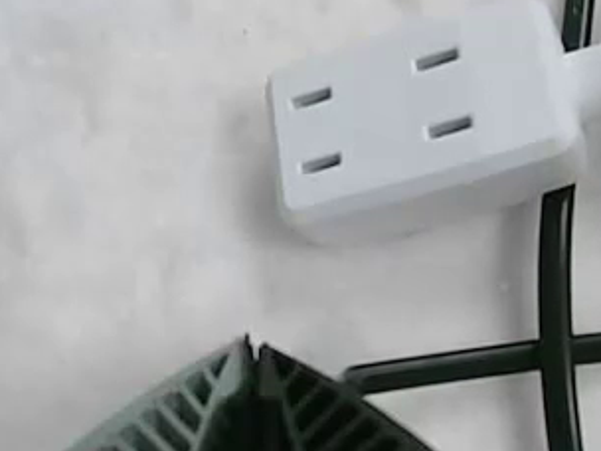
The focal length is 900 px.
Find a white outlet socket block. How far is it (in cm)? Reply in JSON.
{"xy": [439, 121], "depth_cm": 13.5}
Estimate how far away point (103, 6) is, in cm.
16.2
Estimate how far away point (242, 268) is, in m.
0.147
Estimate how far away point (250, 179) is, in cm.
15.0
